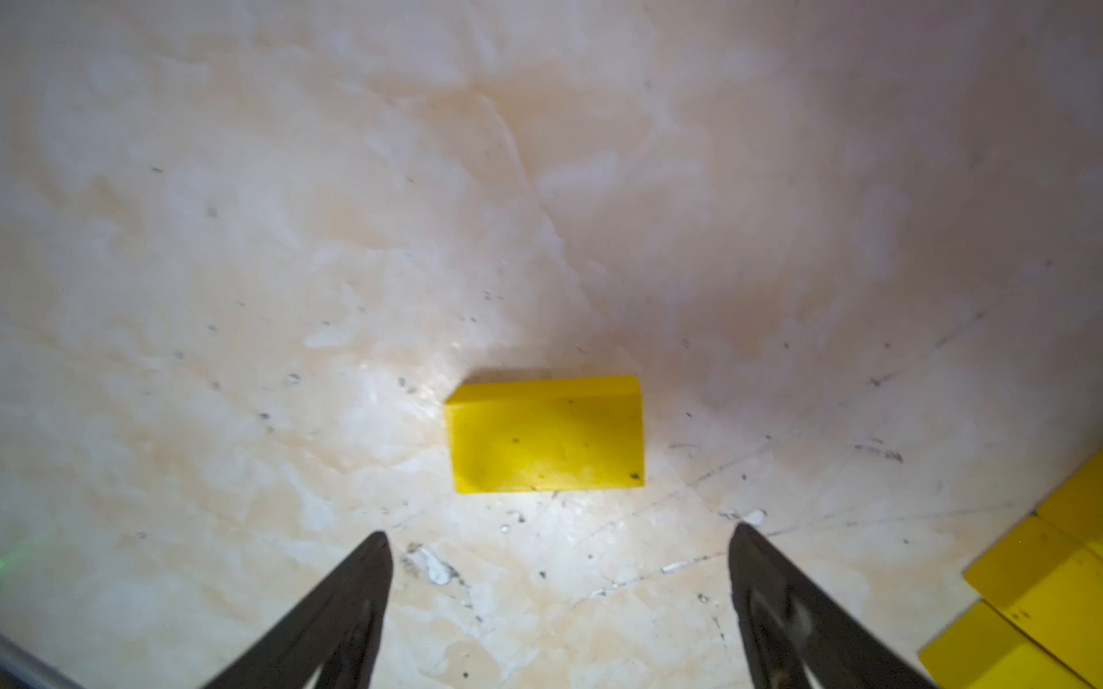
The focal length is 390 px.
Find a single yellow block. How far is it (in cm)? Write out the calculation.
Pixel: (546, 438)
Edge pixels: (448, 441), (643, 431)
Size in the image = √((643 − 448)² + (441 − 431)²) = 195 px
Physical size ≈ 6.1 cm
Depth = focal length × physical size / size in the image = 390 × 6.1 / 195 = 12.2 cm
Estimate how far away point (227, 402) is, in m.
0.14
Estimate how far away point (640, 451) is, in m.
0.12
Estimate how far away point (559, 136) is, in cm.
11.7
